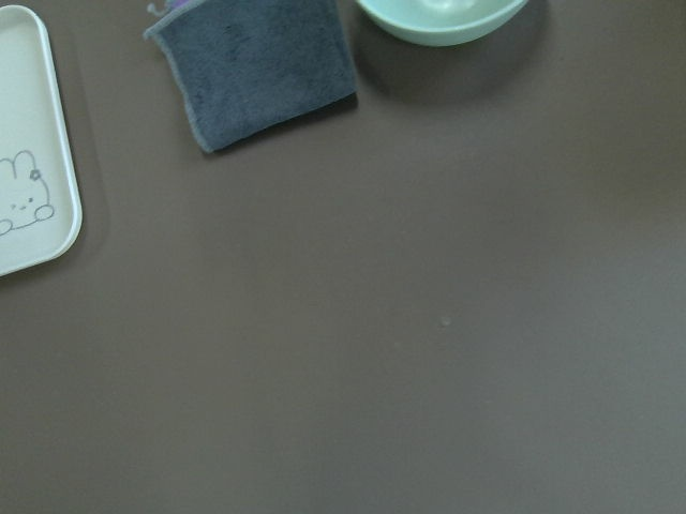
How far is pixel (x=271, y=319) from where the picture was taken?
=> 13.8 inches.
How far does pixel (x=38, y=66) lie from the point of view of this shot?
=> Approximately 16.2 inches.
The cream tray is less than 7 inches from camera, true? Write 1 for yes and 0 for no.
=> 0
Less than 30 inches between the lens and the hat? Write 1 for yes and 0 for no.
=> No hat in view, so I can't say.
